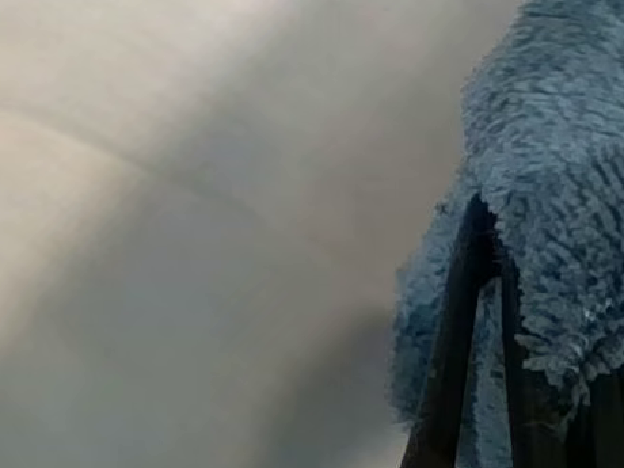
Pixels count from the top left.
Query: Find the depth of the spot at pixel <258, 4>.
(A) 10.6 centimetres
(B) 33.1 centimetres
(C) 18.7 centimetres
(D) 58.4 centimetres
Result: C
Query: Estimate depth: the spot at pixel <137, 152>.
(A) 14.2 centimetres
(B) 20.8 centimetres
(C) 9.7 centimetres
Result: B
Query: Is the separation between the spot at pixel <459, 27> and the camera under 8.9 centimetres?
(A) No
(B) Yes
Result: A
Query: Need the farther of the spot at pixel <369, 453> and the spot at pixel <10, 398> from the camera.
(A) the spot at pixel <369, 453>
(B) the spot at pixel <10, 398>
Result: B
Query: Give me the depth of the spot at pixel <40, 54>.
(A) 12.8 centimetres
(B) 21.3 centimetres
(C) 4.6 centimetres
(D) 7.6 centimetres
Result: B
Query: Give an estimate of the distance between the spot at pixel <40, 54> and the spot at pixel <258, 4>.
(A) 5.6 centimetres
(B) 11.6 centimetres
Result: A
